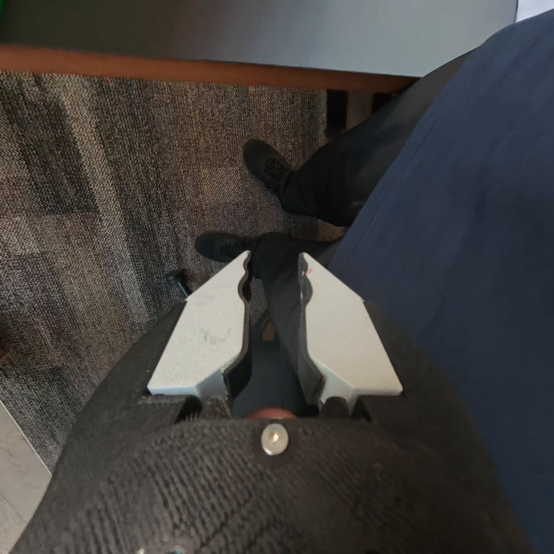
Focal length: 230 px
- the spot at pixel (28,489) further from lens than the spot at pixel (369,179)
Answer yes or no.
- Yes
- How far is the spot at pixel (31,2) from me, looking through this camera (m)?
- 0.115 m
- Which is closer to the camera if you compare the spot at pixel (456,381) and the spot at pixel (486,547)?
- The spot at pixel (486,547)
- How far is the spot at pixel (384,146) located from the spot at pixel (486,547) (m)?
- 0.306 m
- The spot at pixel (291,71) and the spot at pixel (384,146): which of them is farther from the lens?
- The spot at pixel (384,146)
